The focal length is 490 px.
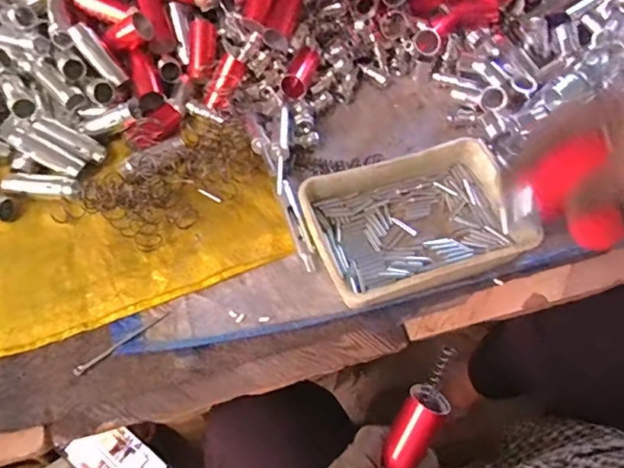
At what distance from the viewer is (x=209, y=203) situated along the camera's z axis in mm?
516

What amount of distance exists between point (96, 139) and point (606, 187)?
0.48 metres

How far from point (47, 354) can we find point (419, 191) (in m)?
0.38

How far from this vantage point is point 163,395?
0.41 meters

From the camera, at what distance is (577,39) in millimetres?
608

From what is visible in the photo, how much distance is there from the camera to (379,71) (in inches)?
24.11

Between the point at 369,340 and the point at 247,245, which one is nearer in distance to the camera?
the point at 369,340

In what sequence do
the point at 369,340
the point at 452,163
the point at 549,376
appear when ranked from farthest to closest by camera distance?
the point at 549,376, the point at 452,163, the point at 369,340

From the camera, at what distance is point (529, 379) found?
712mm

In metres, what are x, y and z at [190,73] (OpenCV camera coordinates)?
(-0.141, -0.185, 0.581)

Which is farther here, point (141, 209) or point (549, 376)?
point (549, 376)

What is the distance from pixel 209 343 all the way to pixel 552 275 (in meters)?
0.33

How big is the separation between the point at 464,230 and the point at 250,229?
0.21m

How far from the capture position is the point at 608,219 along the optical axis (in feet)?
1.23

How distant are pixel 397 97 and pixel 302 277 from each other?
0.28 metres

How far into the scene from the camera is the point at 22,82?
0.57 metres

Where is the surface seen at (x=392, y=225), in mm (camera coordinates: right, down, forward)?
(81, -9, 494)

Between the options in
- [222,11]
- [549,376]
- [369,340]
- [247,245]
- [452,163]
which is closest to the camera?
[369,340]

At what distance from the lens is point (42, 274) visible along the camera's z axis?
46.5 cm

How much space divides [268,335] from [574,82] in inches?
17.28

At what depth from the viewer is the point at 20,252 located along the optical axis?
1.580 feet

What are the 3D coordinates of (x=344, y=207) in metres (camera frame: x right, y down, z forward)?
(0.033, -0.027, 0.502)

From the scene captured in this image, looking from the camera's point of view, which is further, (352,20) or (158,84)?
(352,20)
